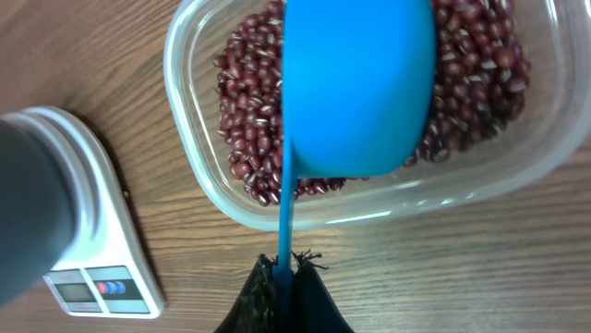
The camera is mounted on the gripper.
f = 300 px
Query: How far the fingers are from the scale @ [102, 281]? Use a full sentence.
Result: The scale is located 11.3 inches from the end effector's fingertips.
Query: Depth to the bowl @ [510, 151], please. Use a full sentence.
Result: The bowl appears at a camera distance of 4.3 inches.
Query: Compared with the jaws, is the bowl on the left or the right? Use a full sentence.
Result: To grasp the bowl, the jaws have to slide right.
Query: In the picture from the camera on the wrist, what's the up/down difference between the bowl and the gripper's direction line? Use a full sentence.
Result: On the wrist cam picture, the bowl is away from where the fingers aim, vertically, by 1.2 inches up.
